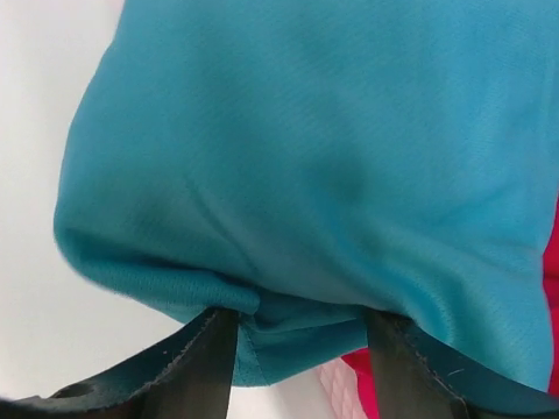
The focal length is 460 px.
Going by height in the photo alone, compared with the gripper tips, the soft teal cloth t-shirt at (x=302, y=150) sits higher.
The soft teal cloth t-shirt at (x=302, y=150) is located 2.3 in from the end effector's fingertips.
